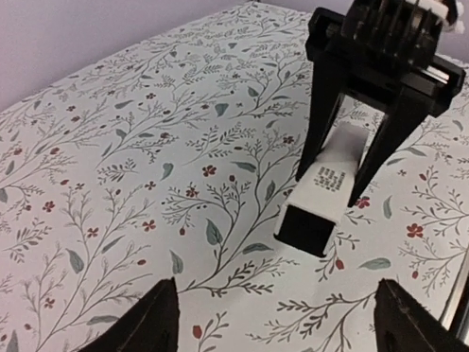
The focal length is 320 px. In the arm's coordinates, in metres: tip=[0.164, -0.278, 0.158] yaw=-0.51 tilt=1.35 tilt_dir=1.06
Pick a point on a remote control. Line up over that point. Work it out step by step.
Remote control: at (324, 194)
Where the gripper would land: below the image
Offset right in the image ≈ 0.025 m
Offset up in the image ≈ 0.069 m
Image right, in the arm's axes = (cos(yaw), sin(yaw)) = (cos(-0.51), sin(-0.51)) = (0.873, -0.488)
Image up, in the arm's axes = (-sin(yaw), cos(yaw)) = (0.488, 0.873)
Move = offset right · image right + offset up · image up = 0.025 · (0.873, -0.488) + 0.069 · (0.488, 0.873) = (0.055, 0.048) m
Target = tip + move = (0.164, -0.278) + (0.055, 0.048) = (0.219, -0.230) m
Distance to move = √(0.055² + 0.048²) = 0.073 m
Lined up already (within 0.02 m)? 0.073 ≥ 0.02, so no
